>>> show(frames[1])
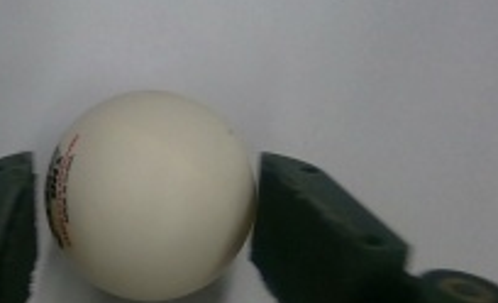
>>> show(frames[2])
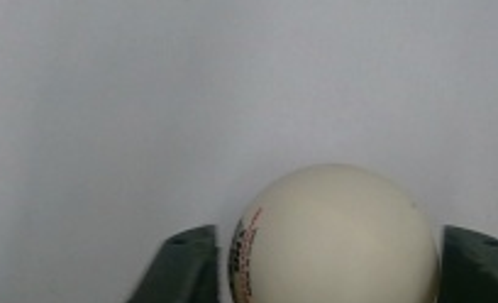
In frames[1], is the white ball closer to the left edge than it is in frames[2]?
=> Yes
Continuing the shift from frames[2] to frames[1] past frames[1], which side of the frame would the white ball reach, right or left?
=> Left
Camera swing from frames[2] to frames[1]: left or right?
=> Right
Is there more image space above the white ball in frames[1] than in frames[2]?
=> No
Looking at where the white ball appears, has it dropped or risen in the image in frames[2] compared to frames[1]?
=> Dropped
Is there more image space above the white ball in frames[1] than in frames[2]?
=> No
